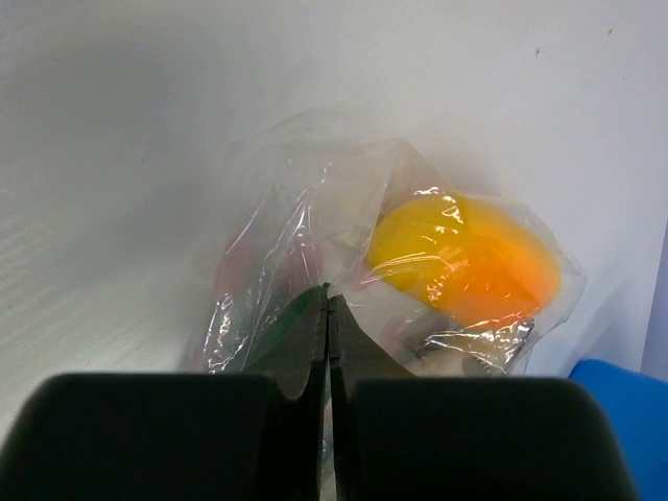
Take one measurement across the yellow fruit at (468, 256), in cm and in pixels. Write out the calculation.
Real size ≈ 5.8 cm
Edge pixels: (439, 309), (496, 208)
Size in pixels = √((496 − 439)² + (309 − 208)²) = 116 px
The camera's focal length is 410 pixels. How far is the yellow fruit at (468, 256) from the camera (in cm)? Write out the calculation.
Depth = focal length × real size / size in pixels = 410 × 5.8 / 116 = 20.5 cm
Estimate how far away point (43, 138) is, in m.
0.115
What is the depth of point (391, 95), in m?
0.184
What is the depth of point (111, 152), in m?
0.125
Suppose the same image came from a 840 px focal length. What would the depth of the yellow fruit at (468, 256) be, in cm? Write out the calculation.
Depth = focal length × real size / size in pixels = 840 × 5.8 / 116 = 42.0 cm
